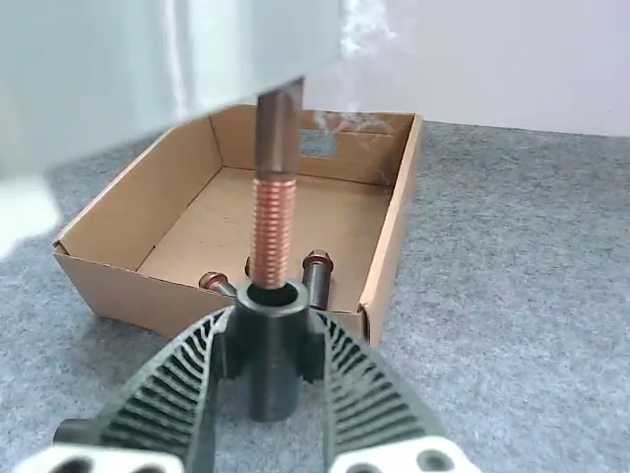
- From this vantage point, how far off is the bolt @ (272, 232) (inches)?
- 4in
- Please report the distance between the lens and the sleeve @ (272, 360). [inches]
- 4in
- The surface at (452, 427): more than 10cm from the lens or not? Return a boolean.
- true
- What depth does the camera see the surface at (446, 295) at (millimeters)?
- 291mm
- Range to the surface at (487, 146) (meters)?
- 0.43m
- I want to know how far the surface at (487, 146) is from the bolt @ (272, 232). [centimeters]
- 38cm
